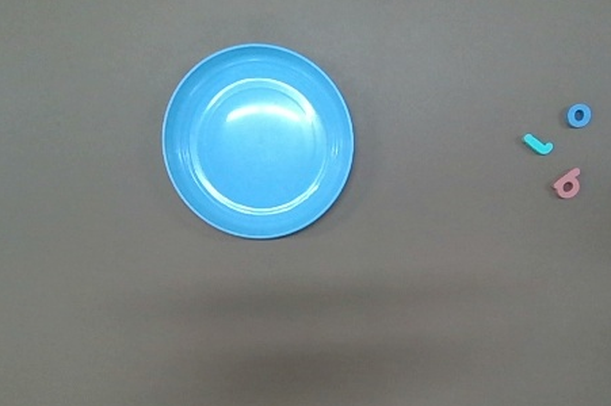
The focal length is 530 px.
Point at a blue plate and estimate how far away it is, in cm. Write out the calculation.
Pixel: (258, 126)
Edge pixels: (258, 43), (258, 237)
Size in pixels = 237 − 43 = 194 px
Real size ≈ 19.9 cm
Depth = focal length × real size ÷ size in pixels = 530 × 19.9 ÷ 194 = 54.4 cm
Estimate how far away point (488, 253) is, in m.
0.59
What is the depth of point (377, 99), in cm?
55.9
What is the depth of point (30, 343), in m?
0.60
